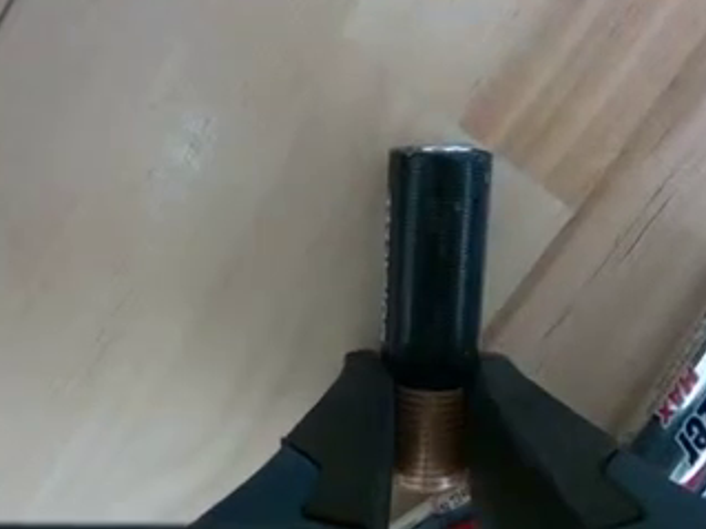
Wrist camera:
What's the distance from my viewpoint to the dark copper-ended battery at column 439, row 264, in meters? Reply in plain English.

Measured from the camera, the dark copper-ended battery at column 439, row 264 is 0.095 meters away.

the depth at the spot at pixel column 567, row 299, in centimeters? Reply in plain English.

From the viewpoint of this photo, the spot at pixel column 567, row 299 is 11.0 centimeters away.

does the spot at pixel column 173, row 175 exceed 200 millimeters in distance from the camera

no

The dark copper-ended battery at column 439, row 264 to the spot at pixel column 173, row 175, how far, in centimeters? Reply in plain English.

The dark copper-ended battery at column 439, row 264 and the spot at pixel column 173, row 175 sit about 4.0 centimeters from each other.

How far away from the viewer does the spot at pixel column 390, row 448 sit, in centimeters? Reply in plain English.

The z-distance from the camera to the spot at pixel column 390, row 448 is 8.4 centimeters.

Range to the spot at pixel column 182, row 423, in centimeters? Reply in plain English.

The range from the camera to the spot at pixel column 182, row 423 is 11.3 centimeters.

